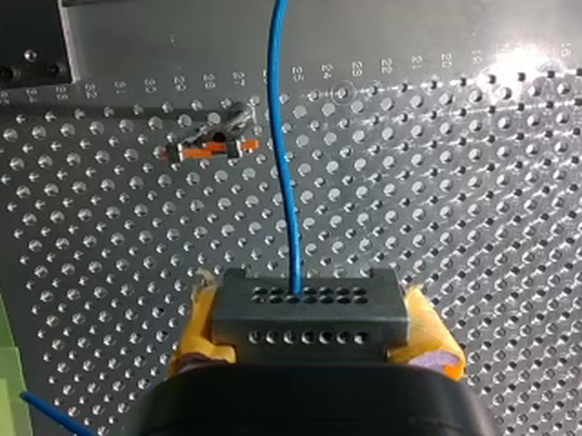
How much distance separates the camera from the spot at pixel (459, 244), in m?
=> 0.403
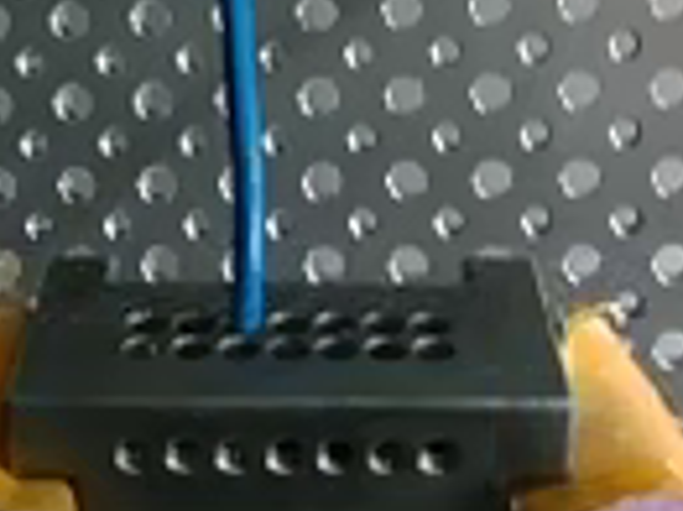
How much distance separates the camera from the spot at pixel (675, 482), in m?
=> 0.115
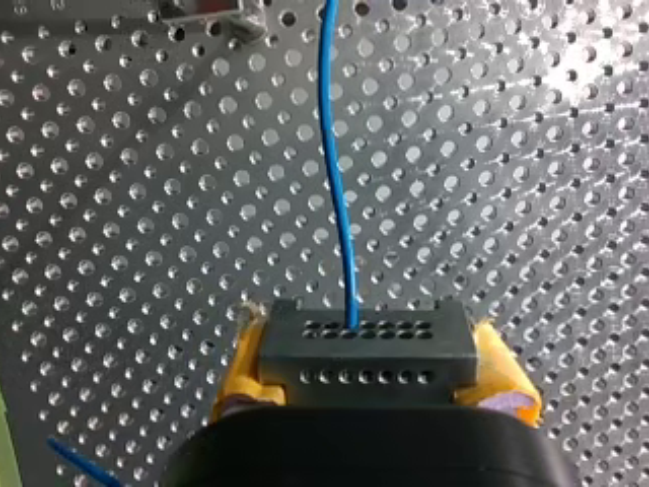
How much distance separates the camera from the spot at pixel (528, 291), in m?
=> 0.366
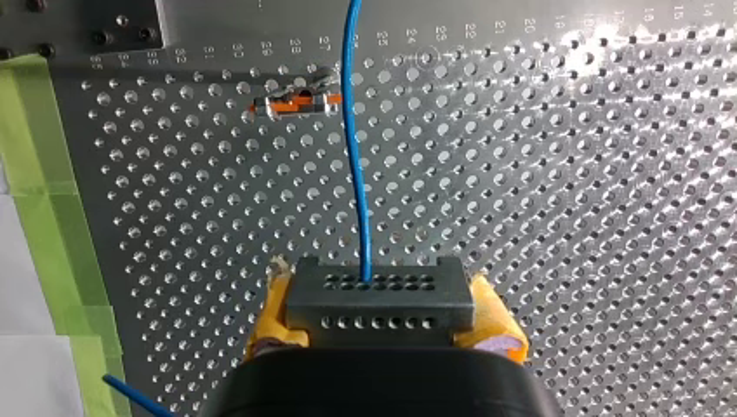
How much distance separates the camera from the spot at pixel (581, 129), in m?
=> 0.378
